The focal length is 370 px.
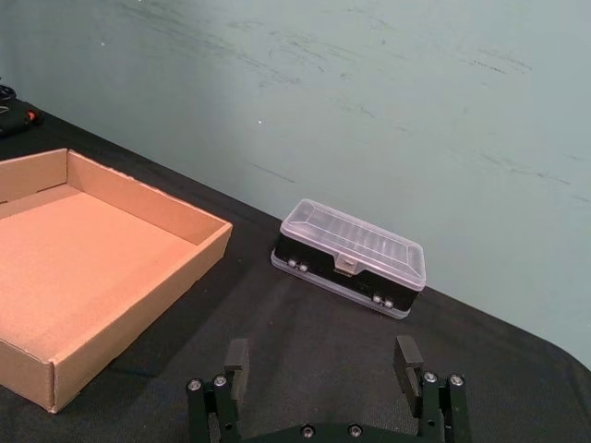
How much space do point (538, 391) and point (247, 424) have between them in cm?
29.3

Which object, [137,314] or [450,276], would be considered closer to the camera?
[137,314]

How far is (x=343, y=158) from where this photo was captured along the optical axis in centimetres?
69.9

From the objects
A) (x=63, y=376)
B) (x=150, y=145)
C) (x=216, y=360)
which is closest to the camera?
(x=63, y=376)

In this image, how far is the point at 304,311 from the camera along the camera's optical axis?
33.9 centimetres

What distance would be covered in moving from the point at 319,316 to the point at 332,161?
0.424m

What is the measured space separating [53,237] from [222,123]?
501 mm

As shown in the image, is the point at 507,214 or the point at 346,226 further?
the point at 507,214

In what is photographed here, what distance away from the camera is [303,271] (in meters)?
0.375

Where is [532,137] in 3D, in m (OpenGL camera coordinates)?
(0.383, 0.136, -0.581)

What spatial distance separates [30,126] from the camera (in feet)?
1.571

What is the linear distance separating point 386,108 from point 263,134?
9.66 inches

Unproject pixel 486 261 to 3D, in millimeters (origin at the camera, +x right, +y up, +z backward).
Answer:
(357, -74, -675)

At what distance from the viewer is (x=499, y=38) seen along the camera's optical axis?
55.1 centimetres

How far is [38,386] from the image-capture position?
0.186 meters

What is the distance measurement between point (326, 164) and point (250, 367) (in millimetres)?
510

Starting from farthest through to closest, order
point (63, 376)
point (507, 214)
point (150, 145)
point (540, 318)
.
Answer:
point (150, 145), point (540, 318), point (507, 214), point (63, 376)

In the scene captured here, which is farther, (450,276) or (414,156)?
(450,276)

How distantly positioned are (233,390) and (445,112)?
0.606 metres

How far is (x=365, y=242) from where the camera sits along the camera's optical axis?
0.391 meters

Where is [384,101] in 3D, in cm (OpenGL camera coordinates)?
(15.8, 21.3, -63.7)

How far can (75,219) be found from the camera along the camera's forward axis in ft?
1.131

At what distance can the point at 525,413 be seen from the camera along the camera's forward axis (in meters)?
0.316
